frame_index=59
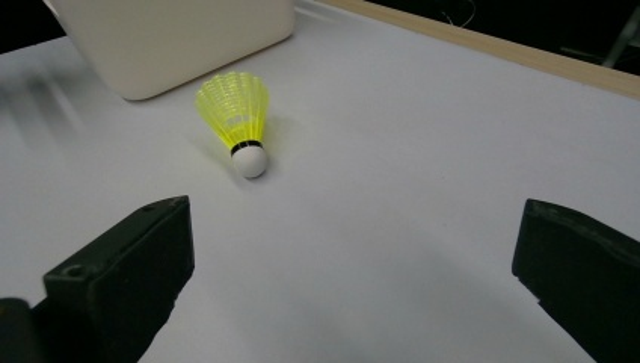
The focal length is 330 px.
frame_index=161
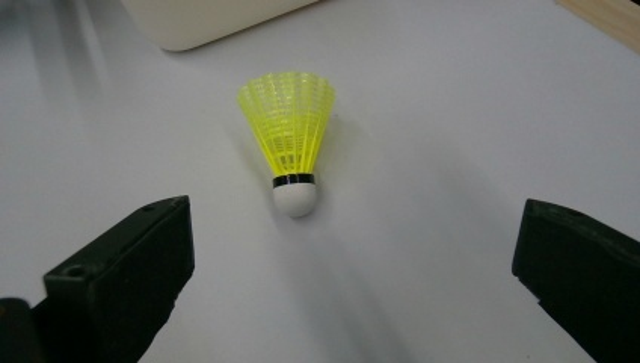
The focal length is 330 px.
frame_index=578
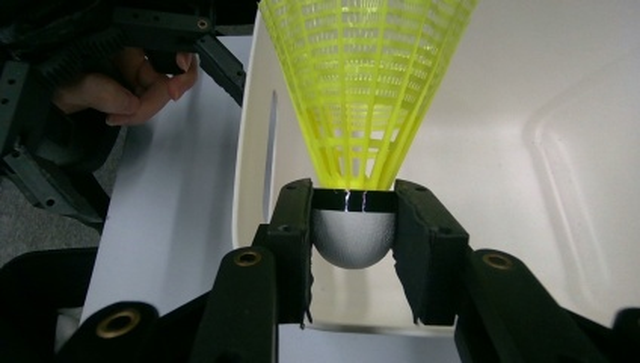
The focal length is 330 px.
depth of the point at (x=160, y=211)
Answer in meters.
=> 0.279
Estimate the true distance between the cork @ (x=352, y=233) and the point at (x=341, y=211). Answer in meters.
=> 0.007
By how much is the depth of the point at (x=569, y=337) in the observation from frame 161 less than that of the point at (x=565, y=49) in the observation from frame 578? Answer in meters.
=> 0.063
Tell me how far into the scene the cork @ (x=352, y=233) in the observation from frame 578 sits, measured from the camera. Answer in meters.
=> 0.090
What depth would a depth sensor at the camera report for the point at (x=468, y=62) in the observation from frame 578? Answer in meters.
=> 0.244
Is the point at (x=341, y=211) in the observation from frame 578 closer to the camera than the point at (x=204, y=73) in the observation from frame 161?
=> Yes
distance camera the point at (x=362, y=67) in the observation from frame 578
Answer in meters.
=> 0.073
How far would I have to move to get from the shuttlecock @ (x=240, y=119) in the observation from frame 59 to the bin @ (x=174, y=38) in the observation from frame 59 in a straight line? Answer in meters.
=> 0.149
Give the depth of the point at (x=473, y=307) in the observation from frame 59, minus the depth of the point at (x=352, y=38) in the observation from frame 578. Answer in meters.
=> 0.112
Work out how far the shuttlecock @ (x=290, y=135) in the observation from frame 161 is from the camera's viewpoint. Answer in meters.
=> 0.197
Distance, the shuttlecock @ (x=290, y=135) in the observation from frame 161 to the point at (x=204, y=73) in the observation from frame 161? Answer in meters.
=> 0.130
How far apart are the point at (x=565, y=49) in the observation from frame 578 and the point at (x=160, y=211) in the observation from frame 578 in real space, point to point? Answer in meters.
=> 0.337
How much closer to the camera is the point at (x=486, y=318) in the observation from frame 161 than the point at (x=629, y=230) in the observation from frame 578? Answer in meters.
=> 0.052
